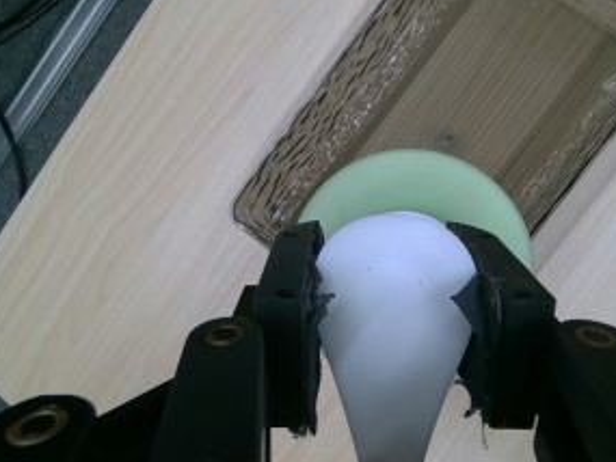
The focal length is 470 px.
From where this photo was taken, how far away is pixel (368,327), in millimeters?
89 millimeters.
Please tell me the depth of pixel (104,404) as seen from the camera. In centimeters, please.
40.3 centimeters.
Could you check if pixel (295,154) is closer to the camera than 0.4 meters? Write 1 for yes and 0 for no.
1
